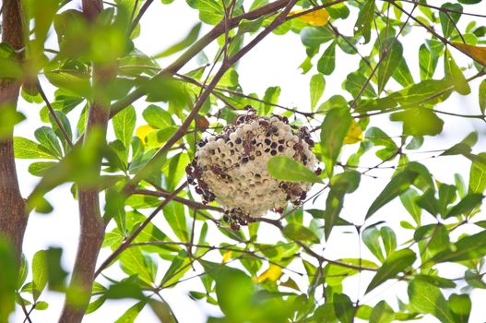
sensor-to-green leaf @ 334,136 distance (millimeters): 776
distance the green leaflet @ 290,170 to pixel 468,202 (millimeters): 137
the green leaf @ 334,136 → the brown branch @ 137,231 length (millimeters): 328
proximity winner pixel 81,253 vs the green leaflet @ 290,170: green leaflet @ 290,170
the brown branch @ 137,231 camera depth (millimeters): 1038
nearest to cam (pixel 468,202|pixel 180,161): pixel 468,202
